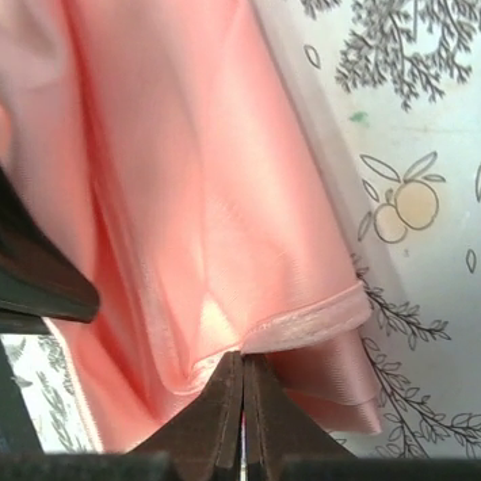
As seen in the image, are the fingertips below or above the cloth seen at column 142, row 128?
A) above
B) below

B) below

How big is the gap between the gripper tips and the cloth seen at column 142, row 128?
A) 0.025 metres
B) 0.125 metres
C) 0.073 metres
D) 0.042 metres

C) 0.073 metres

